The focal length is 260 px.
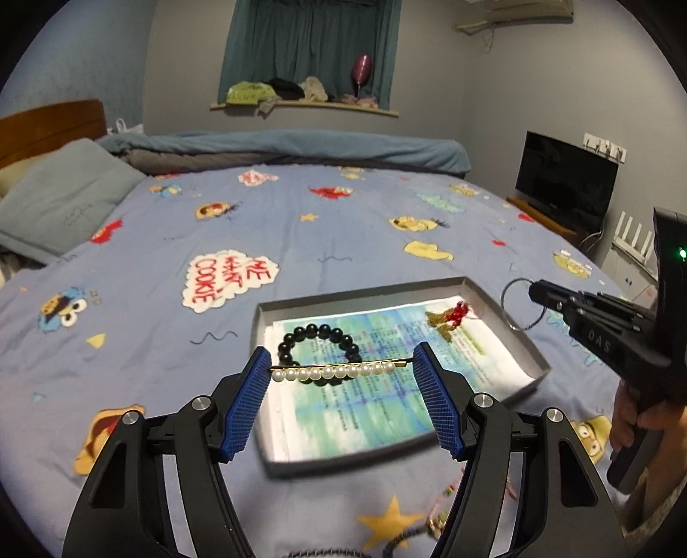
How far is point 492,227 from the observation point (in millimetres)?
647

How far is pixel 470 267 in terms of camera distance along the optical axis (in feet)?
1.49

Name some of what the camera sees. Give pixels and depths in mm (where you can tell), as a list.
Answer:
- pearl hair pin (335,371): 117 mm
- blue cartoon-print bedsheet (301,232): 519 mm
- silver ring bangle (522,303)
- grey tray (507,320): 286 mm
- TV (565,180)
- black bead bracelet (319,341)

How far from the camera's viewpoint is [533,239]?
0.62 m

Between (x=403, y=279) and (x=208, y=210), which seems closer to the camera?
(x=403, y=279)

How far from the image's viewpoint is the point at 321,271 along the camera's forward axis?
1.351 ft

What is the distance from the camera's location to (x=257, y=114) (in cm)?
176.2

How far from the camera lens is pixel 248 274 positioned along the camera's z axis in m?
0.38

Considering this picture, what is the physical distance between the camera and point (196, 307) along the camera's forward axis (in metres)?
0.31

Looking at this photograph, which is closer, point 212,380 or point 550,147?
point 212,380

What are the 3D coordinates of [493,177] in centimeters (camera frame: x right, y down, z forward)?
(124.2, -87.7, 180.2)

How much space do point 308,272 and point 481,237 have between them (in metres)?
0.44

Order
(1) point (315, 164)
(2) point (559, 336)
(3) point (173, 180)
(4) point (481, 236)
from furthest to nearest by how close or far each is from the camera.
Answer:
1. (1) point (315, 164)
2. (3) point (173, 180)
3. (4) point (481, 236)
4. (2) point (559, 336)

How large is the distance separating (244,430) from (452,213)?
2.499 feet

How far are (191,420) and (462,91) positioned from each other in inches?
115.75

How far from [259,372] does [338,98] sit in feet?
9.37

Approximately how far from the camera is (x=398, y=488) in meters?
0.16

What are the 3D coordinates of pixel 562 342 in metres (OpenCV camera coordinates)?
(0.337, 0.091, 0.295)
